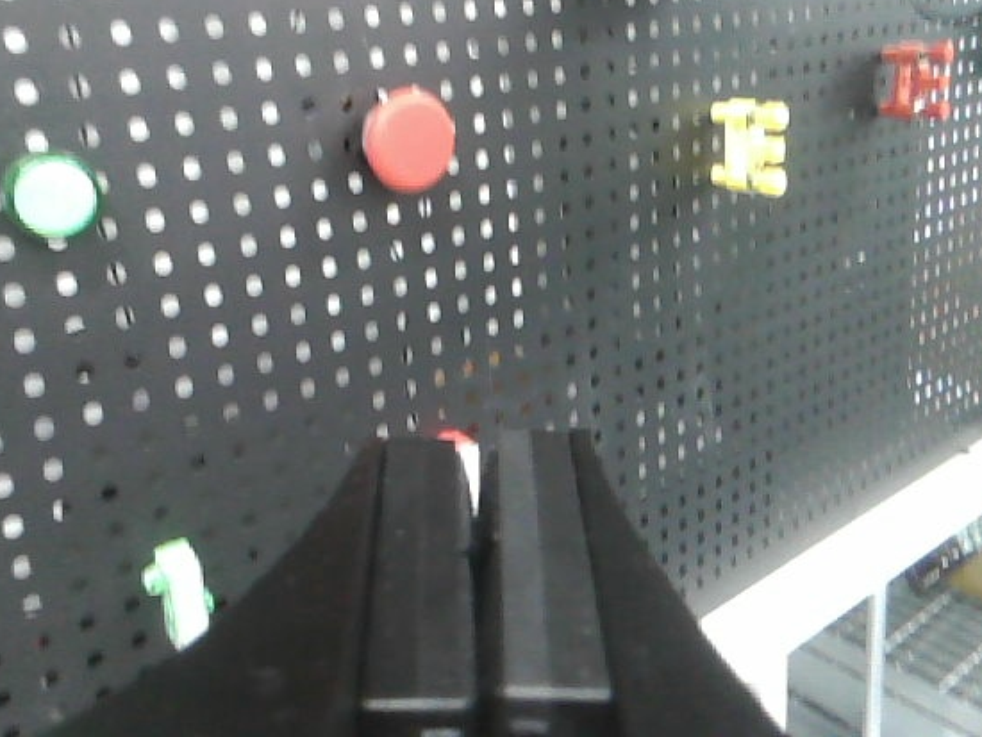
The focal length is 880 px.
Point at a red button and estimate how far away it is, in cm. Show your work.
Location: (409, 129)
Endpoints: (379, 105), (442, 176)
Size in pixels = √((442 − 379)² + (176 − 105)²) = 95 px
True size ≈ 3.7 cm
Distance from the camera = focal length × true size ÷ size in pixels = 880 × 3.7 ÷ 95 = 34.3 cm
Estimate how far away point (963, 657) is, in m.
1.355
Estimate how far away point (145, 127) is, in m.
0.300
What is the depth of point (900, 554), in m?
0.617
